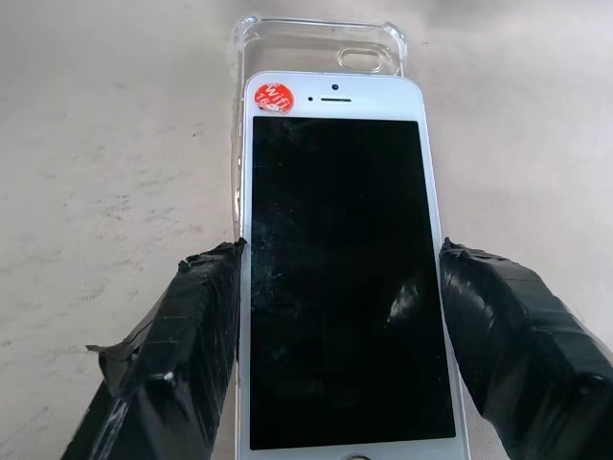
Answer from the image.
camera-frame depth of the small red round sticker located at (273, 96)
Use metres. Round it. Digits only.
0.12
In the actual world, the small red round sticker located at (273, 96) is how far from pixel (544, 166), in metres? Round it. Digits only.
0.10
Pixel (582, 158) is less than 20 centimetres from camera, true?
yes
